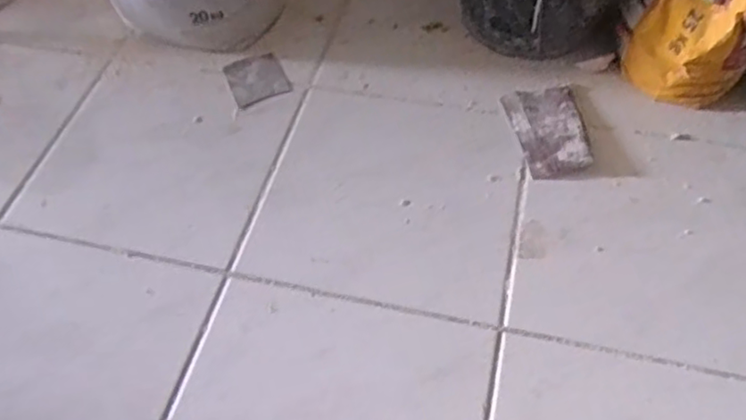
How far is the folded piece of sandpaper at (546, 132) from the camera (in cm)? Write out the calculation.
Edge pixels: (533, 91), (564, 176)
True span ≈ 11.2 cm
Apparent span = √((564 - 533)² + (176 - 91)²) = 90 px
Focal length ≈ 640 px
Depth = focal length × true span / apparent span = 640 × 11.2 / 90 = 79.6 cm
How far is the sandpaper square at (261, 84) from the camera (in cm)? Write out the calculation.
Edge pixels: (230, 89), (283, 68)
True span ≈ 8.0 cm
Apparent span = √((283 - 230)² + (89 - 68)²) = 57 px
Depth = focal length × true span / apparent span = 640 × 8.0 / 57 = 89.8 cm
